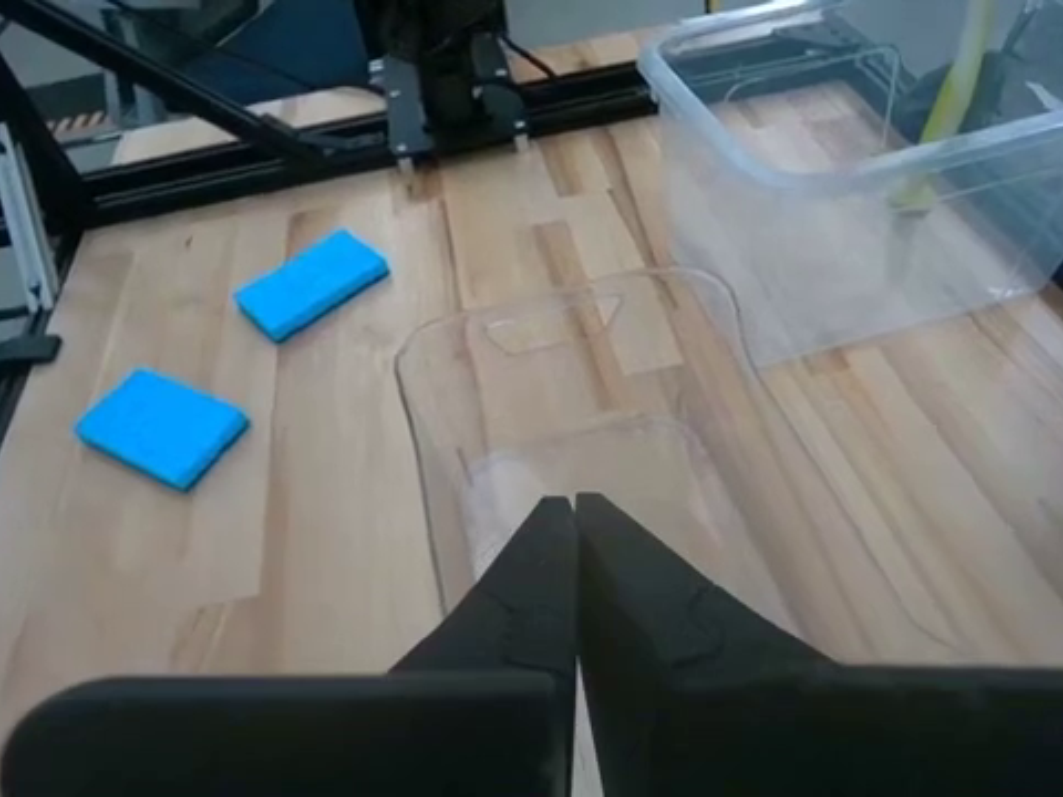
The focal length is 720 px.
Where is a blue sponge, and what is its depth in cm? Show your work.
Pixel: (337, 266)
Edges: (253, 320), (369, 246)
Span in pixels = sqrt((369 - 253)**2 + (320 - 246)**2) = 138 px
True span ~ 10.5 cm
Depth = focal length * true span / span in pixels = 720 * 10.5 / 138 = 54.8 cm
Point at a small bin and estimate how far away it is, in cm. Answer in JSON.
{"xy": [889, 198], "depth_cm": 36.0}
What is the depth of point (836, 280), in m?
0.403
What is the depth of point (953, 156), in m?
0.335
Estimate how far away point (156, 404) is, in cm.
47.9
